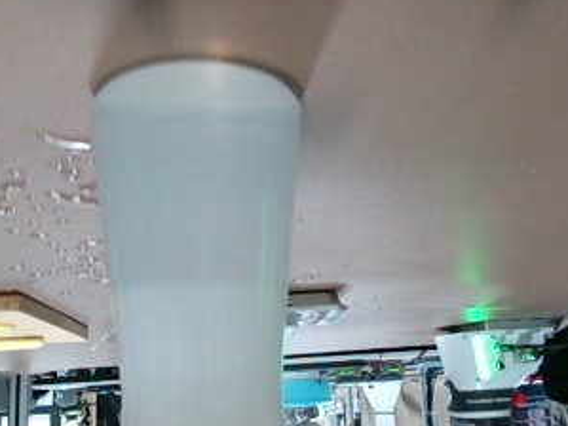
**Question:** The spot at [424, 225] nearer to the lens than the spot at [198, 425]?
[A] Yes
[B] No
**Answer:** B

**Question:** The spot at [559, 225] nearer to the lens than the spot at [506, 48]?
[A] No
[B] Yes
**Answer:** A

**Question:** The spot at [409, 122] nearer to the lens than the spot at [253, 213]?
[A] No
[B] Yes
**Answer:** A

**Question:** Compute the depth of the spot at [266, 151] in camera coordinates.
[A] 234 mm
[B] 462 mm
**Answer:** A

**Question:** Measure the straight-line distance from the spot at [253, 213] to the spot at [506, 48].
[A] 59 mm
[B] 95 mm
[C] 36 mm
[D] 153 mm
**Answer:** B

